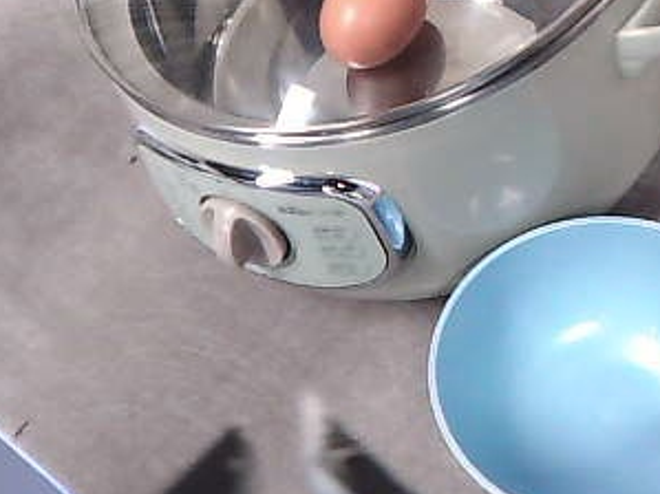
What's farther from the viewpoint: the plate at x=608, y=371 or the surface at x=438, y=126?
the plate at x=608, y=371

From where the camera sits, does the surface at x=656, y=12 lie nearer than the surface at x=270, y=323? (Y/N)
Y

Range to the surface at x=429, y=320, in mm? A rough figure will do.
442 mm

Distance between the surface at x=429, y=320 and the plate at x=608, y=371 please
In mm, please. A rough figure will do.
80 mm

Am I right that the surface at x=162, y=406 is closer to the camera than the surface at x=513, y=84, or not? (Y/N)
N

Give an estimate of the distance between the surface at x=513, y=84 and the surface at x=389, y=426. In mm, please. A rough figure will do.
160 mm

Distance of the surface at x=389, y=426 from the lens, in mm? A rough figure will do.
420 mm

